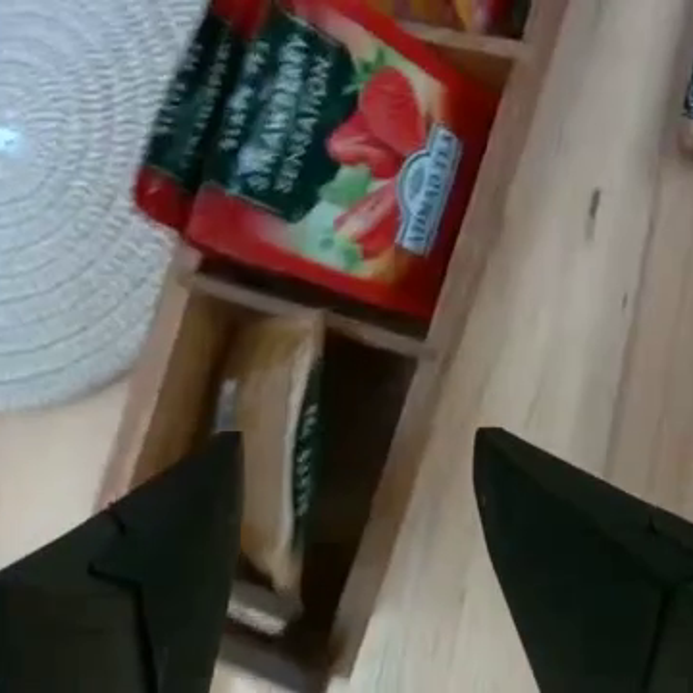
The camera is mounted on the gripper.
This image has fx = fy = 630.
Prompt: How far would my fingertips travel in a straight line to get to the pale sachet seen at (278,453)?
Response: 39 mm

